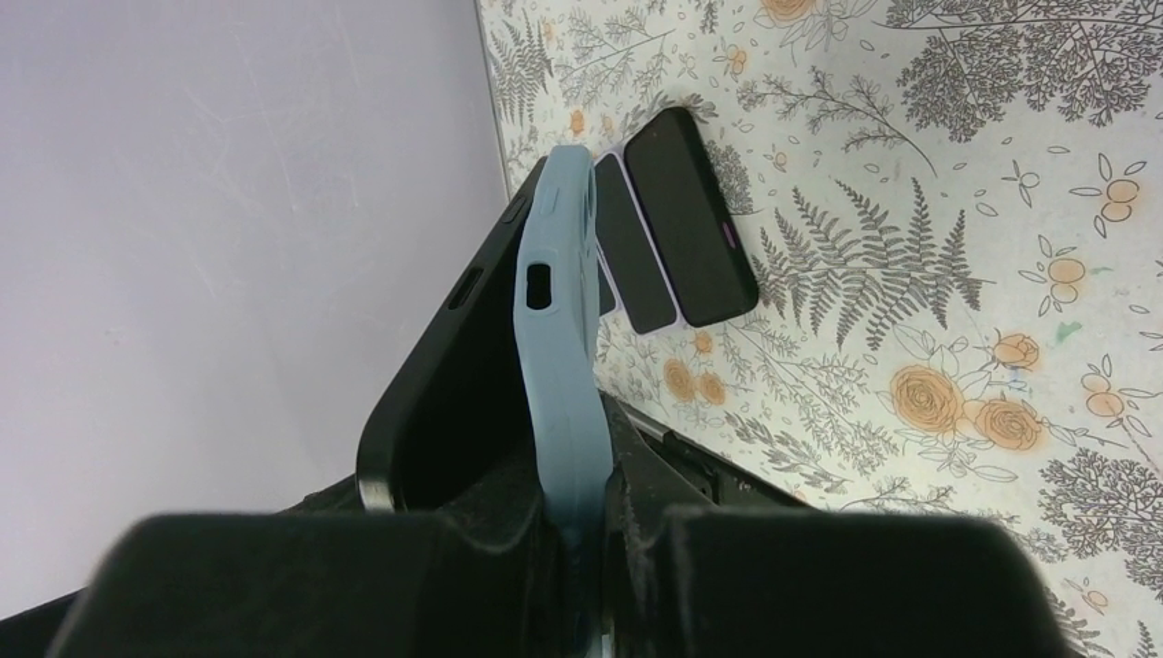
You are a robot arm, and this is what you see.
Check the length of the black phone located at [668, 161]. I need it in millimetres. 151
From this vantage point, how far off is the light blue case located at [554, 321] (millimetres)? 117
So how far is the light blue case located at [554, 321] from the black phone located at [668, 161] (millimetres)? 330
